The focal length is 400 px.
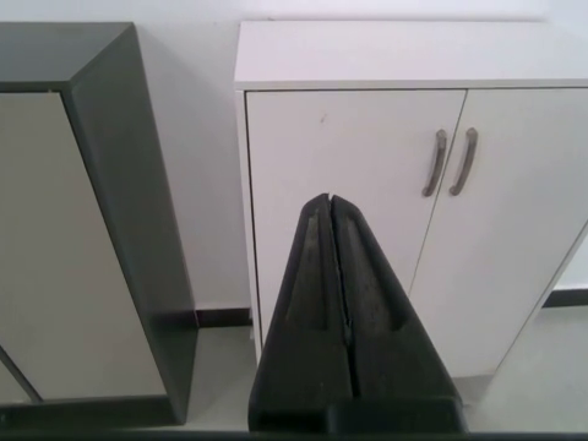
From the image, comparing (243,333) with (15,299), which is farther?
(243,333)

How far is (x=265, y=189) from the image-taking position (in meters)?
0.442

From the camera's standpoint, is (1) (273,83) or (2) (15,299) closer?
(1) (273,83)

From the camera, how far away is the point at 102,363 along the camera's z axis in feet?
2.007

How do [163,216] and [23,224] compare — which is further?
[163,216]

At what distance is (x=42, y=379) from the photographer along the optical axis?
2.050 ft

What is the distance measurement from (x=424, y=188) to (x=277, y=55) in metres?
0.218

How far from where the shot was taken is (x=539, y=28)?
1.753 ft

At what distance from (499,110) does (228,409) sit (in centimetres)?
69.8

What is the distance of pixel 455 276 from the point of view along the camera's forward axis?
56.0 cm

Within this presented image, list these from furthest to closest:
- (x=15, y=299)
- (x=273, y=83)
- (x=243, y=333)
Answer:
1. (x=243, y=333)
2. (x=15, y=299)
3. (x=273, y=83)

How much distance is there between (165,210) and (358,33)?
407 mm

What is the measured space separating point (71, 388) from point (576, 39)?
0.893 m

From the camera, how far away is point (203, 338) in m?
0.900

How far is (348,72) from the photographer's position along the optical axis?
1.284 ft

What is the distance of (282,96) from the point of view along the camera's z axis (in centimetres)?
37.9

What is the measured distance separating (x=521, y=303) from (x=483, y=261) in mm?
130

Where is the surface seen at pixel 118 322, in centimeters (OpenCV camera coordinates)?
(-24.8, 14.4, 56.1)

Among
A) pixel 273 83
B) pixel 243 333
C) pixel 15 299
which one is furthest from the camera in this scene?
pixel 243 333

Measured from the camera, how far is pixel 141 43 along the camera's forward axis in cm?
55.7

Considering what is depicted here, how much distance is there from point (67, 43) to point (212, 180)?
11.68 inches

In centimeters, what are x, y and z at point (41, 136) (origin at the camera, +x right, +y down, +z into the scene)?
(-24.6, -8.2, 38.9)

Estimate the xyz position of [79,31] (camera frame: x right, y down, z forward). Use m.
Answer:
(-0.266, -0.234, 0.497)
